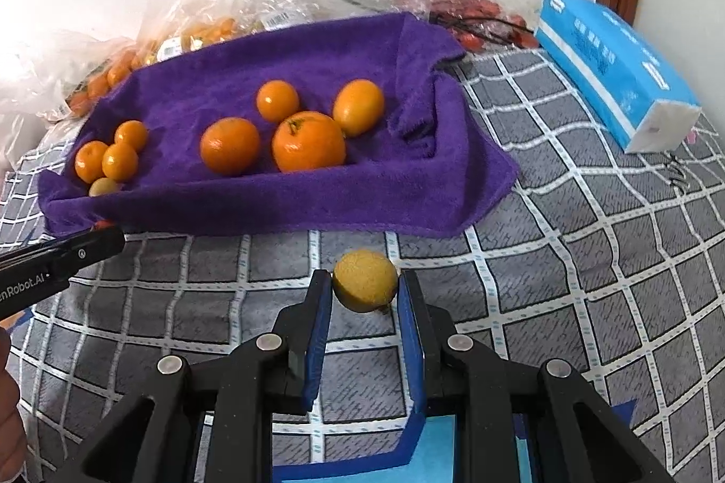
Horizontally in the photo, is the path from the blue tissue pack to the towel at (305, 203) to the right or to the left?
Left.
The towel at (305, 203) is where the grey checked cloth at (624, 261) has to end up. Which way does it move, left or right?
Left.
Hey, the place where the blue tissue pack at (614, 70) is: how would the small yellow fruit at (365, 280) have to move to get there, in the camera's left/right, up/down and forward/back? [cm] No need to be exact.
18 cm to the right, 12 cm up, 6 cm forward.
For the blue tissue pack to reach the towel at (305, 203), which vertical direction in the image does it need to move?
Down.
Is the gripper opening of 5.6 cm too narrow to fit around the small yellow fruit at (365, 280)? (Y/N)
N.
